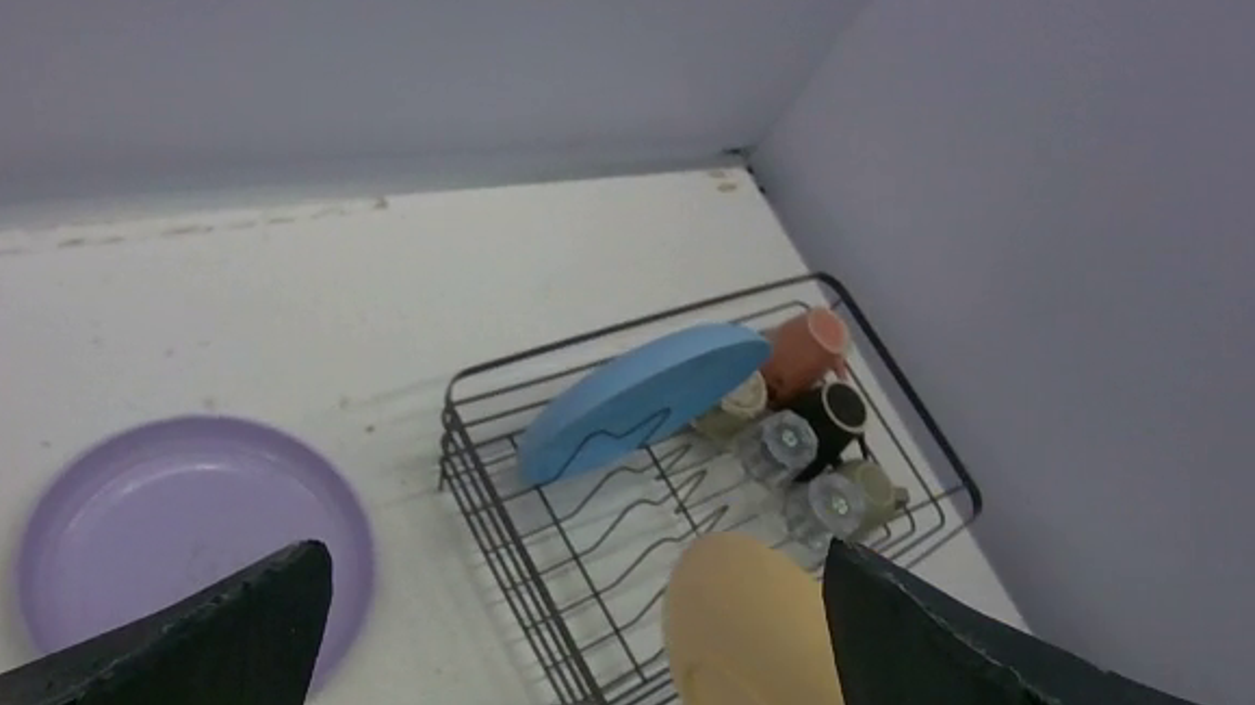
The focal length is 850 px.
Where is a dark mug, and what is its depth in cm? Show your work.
Position in the image: (833, 406)
Endpoints: (826, 385), (833, 463)
Apparent size = √((833 - 826)² + (463 - 385)²) = 78 px
Real size ≈ 6.4 cm
Depth = focal length · real size / apparent size = 850 · 6.4 / 78 = 69.7 cm
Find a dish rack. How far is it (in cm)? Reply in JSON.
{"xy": [579, 552], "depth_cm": 64.3}
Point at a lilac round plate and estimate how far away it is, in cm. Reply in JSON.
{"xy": [174, 504], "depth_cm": 52.8}
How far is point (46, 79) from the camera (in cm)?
52.0
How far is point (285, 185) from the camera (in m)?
0.680
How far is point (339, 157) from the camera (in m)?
0.694
